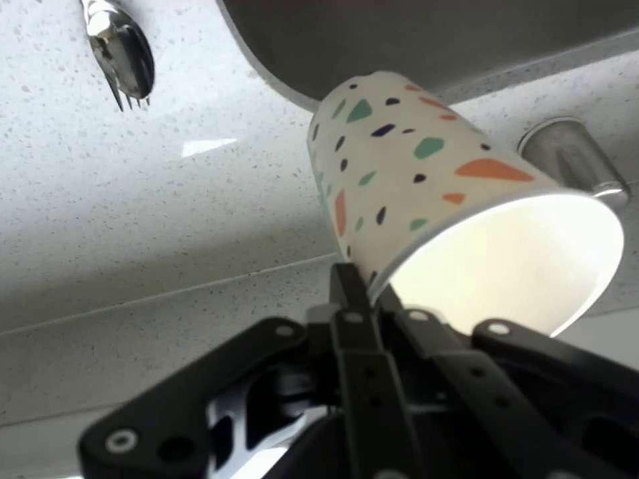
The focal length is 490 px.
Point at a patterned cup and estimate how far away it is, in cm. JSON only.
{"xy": [491, 243], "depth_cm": 19.4}
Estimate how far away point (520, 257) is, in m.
0.187
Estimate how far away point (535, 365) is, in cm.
10.9
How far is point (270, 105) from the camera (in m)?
0.317
